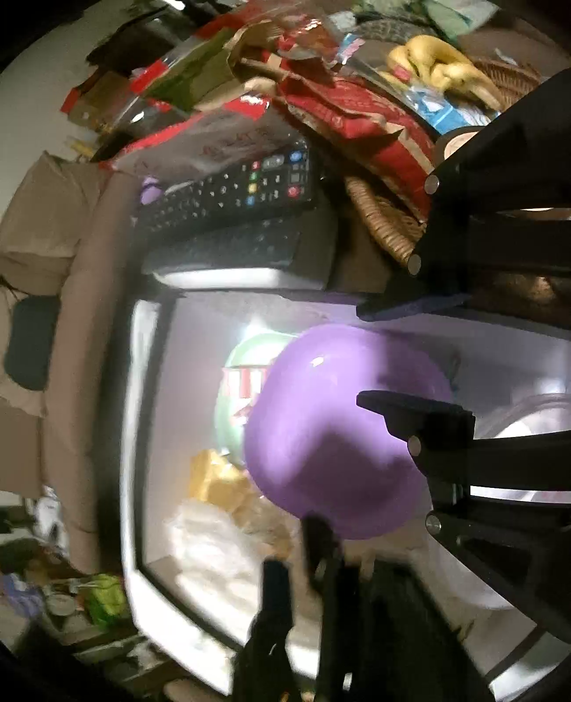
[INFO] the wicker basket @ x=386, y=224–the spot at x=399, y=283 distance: 10.5 centimeters
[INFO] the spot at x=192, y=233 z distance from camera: 18.7 centimeters
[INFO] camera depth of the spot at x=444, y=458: 6.2 centimeters
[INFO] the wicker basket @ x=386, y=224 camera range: 16.3 centimeters
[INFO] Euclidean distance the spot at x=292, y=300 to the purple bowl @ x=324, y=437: 9.5 centimeters
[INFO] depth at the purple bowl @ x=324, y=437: 17.9 centimeters
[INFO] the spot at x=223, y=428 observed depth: 25.3 centimeters
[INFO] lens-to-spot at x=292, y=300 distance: 14.8 centimeters
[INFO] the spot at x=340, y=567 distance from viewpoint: 8.2 centimeters
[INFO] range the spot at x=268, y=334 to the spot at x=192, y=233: 11.4 centimeters
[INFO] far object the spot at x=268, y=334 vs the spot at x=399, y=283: The spot at x=268, y=334
